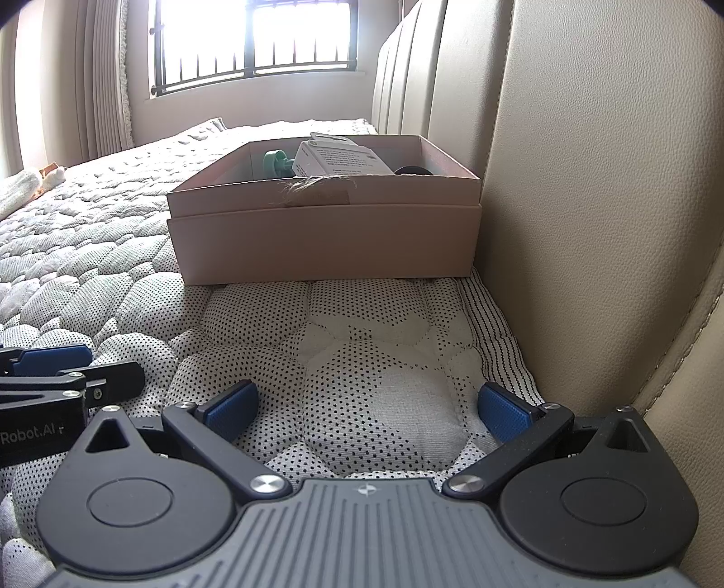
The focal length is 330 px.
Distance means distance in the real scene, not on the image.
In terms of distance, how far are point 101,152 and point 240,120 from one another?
41.39 inches

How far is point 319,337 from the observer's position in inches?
6.76

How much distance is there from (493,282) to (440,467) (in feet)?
0.417

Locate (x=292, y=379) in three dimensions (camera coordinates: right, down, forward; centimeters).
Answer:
(-3.4, 3.4, 15.2)

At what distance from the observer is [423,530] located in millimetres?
45

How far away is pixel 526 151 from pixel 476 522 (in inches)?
7.01

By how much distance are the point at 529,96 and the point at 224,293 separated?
0.219 metres

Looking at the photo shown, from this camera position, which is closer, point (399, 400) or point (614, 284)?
point (614, 284)

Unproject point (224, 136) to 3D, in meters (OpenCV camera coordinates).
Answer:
(-0.444, -0.528, 0.897)

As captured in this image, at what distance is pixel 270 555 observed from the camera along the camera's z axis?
39 millimetres

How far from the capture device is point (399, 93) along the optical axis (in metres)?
0.538

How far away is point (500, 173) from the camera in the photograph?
191 millimetres

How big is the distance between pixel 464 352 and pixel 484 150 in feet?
0.491

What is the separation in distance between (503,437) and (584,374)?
0.044 m

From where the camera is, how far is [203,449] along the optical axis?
0.064 m

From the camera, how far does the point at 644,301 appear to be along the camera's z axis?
8.1 cm

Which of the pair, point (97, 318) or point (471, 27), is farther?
point (471, 27)

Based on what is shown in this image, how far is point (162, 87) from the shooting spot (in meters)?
1.589

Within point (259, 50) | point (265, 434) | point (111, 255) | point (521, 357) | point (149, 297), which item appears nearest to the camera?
point (265, 434)

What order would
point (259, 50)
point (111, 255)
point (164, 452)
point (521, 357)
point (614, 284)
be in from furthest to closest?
point (259, 50), point (111, 255), point (521, 357), point (614, 284), point (164, 452)

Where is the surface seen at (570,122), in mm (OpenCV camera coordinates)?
(91, -81, 113)

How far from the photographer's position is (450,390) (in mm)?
150

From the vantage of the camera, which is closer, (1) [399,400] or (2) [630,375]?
(2) [630,375]
